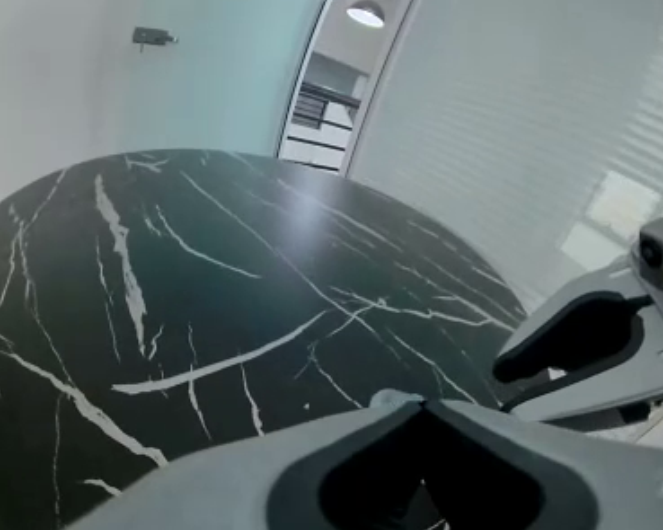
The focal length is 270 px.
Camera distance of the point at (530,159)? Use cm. 44.1
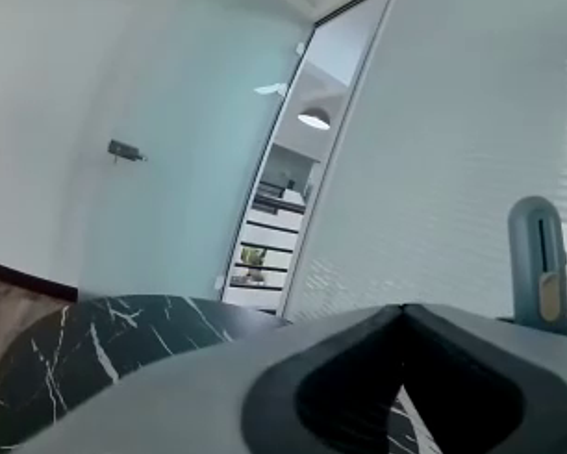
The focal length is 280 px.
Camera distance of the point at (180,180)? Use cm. 195.5
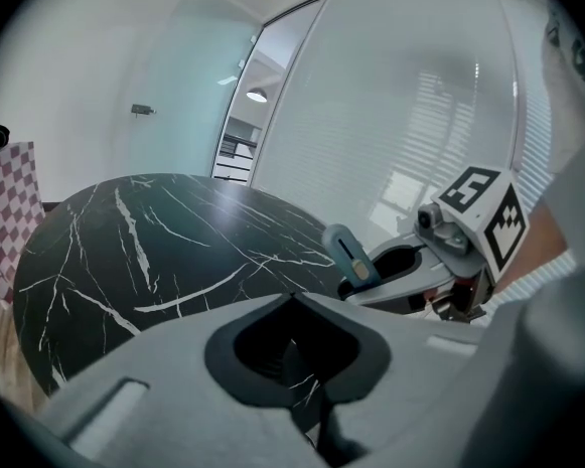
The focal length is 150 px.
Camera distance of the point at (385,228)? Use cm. 50.6
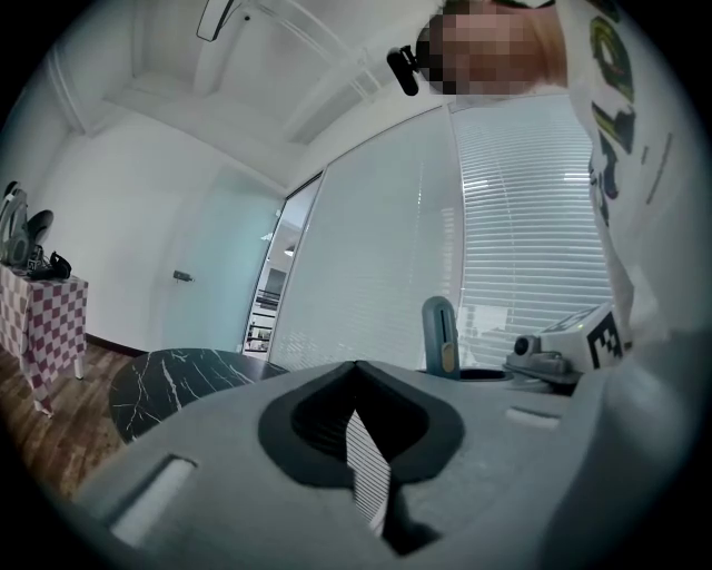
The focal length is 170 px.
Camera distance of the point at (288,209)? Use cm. 228.9
